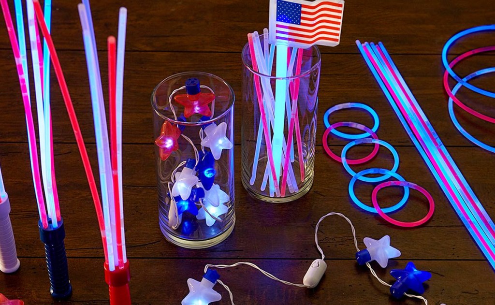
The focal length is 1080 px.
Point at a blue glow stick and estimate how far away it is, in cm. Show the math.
Pixel: (99, 136)
Opposite edges: (83, 5), (112, 268)
Span in the image = √((112 − 83)² + (268 − 5)²) = 265 px
Physical span ≈ 23.0 cm
Depth = focal length × physical span / span in the image = 1080 × 23.0 / 265 = 93.7 cm
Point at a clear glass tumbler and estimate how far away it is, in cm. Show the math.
Pixel: (194, 158)
Opposite edges: (191, 72), (197, 247)
Span in the image = √((197 − 191)² + (247 − 72)²) = 175 px
Physical span ≈ 18.8 cm
Depth = focal length × physical span / span in the image = 1080 × 18.8 / 175 = 116.0 cm
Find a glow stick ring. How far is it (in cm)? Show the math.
Pixel: (404, 185)
Opposite edges: (371, 195), (433, 211)
Span in the image = √((433 − 371)² + (211 − 195)²) = 64 px
Physical span ≈ 7.4 cm
Depth = focal length × physical span / span in the image = 1080 × 7.4 / 64 = 124.9 cm
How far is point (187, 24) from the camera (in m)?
1.462
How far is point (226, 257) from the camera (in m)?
1.179
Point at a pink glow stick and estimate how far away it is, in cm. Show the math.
Pixel: (262, 114)
Opposite edges: (249, 34), (279, 196)
Span in the image = √((279 − 249)² + (196 − 34)²) = 165 px
Physical span ≈ 18.1 cm
Depth = focal length × physical span / span in the image = 1080 × 18.1 / 165 = 118.5 cm
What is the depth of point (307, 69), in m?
1.175
